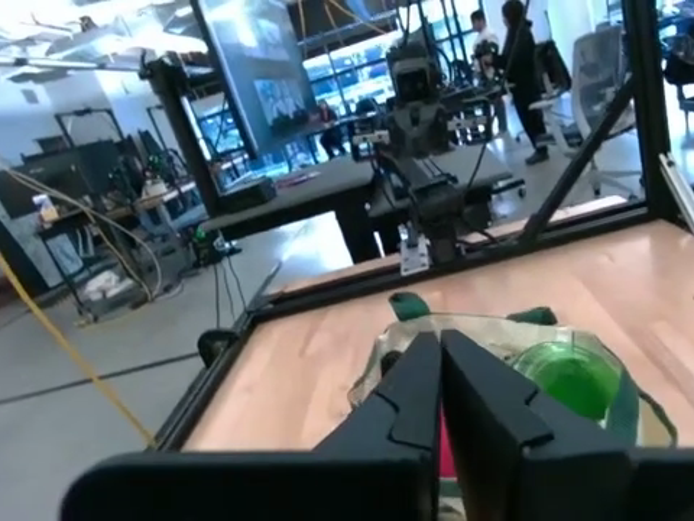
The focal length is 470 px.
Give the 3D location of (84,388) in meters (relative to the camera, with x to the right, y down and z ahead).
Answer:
(-1.669, 0.820, 3.127)

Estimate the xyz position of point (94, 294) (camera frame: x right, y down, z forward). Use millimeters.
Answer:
(-2395, 326, 4678)

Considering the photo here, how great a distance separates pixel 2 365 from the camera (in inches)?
161.40

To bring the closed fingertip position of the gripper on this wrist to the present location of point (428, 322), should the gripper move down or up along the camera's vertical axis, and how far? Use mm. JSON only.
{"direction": "down", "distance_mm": 27}

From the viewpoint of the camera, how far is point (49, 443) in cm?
259.4

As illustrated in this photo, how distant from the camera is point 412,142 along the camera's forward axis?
0.547 m

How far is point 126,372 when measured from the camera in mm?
3170

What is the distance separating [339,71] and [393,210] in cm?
331.4

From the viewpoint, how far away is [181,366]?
2.967 meters

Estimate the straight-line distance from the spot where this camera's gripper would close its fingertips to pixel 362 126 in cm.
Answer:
53.5

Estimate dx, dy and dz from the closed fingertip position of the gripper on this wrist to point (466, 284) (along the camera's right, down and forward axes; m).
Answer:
(0.172, 0.018, 0.627)

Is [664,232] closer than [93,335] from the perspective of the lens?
Yes

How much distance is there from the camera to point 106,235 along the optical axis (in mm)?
4638

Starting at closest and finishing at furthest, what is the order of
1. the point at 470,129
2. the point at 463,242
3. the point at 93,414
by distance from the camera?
1. the point at 470,129
2. the point at 463,242
3. the point at 93,414

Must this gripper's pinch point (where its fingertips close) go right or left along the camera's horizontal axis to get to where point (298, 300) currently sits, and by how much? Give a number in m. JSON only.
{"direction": "left", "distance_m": 0.106}

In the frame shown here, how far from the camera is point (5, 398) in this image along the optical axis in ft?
11.116

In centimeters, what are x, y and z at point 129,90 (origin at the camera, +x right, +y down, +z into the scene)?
(-253.3, -199.4, 571.9)

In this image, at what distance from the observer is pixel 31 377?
3605 mm

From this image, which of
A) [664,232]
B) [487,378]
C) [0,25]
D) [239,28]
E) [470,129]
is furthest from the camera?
[0,25]

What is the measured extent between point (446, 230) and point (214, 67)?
0.642m

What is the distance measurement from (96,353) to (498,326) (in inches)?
157.09

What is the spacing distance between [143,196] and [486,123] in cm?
497.2

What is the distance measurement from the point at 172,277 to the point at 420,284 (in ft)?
14.824

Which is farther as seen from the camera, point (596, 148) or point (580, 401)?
point (596, 148)

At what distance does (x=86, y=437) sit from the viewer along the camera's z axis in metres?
2.513

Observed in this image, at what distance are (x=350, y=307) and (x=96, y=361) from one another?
133.29 inches
